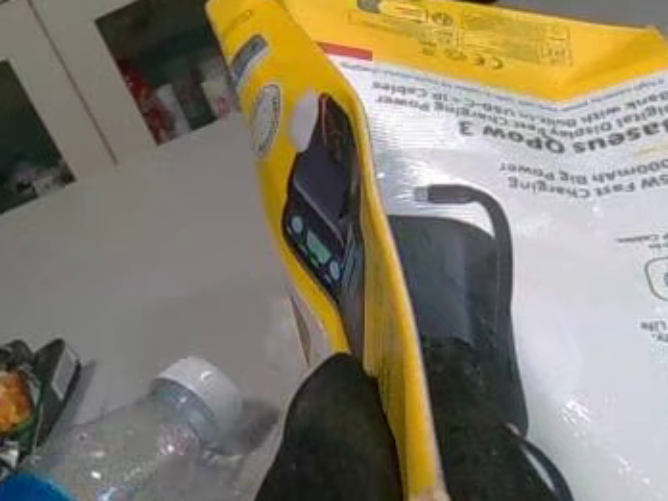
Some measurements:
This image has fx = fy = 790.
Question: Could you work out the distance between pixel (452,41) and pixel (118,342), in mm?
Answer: 261 mm

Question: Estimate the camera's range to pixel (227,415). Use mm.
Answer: 244 mm

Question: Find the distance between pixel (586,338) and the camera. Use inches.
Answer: 5.1 in

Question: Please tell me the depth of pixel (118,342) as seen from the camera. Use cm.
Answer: 38.8 cm

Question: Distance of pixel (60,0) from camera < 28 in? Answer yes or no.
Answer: no

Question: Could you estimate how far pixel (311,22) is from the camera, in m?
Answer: 0.178 m

